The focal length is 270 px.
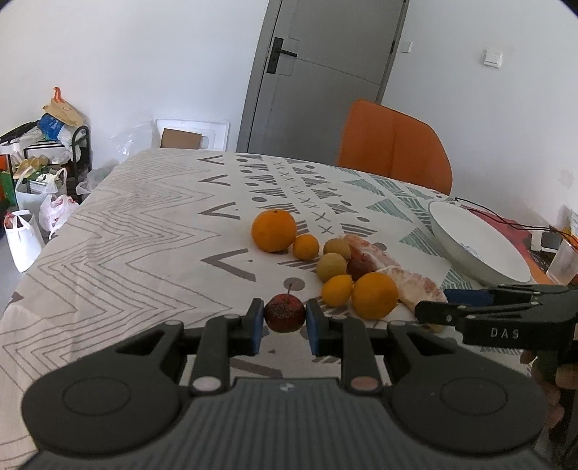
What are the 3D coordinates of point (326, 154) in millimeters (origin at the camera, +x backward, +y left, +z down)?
(-1763, -265, -601)

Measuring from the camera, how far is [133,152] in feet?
4.18

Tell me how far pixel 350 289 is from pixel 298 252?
2.50 inches

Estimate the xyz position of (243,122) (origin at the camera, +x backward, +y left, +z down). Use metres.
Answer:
(-1.528, 0.269, -0.739)

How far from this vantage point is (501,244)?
368mm

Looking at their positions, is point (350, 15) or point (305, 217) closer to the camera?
point (305, 217)

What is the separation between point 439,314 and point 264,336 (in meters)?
0.14

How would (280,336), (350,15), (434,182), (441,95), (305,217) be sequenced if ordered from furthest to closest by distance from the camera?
(350,15) > (441,95) > (434,182) > (305,217) > (280,336)

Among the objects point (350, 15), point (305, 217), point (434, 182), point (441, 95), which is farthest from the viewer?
point (350, 15)

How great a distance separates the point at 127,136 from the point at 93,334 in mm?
1523

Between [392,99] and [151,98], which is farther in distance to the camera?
[392,99]

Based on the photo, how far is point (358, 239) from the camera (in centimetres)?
27.5

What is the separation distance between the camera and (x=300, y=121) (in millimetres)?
1598

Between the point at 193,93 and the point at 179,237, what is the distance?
1.49m

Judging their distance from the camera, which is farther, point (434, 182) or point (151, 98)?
point (151, 98)

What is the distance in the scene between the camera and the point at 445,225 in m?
0.39

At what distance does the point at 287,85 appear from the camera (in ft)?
4.75

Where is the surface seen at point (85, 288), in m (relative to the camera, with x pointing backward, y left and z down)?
(-0.158, 0.152, 0.035)

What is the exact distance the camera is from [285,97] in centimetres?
148.9

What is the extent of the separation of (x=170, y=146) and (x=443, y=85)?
5.253 feet

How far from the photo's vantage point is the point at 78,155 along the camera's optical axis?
1196 millimetres

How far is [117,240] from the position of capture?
0.685ft

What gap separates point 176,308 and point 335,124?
1.75m
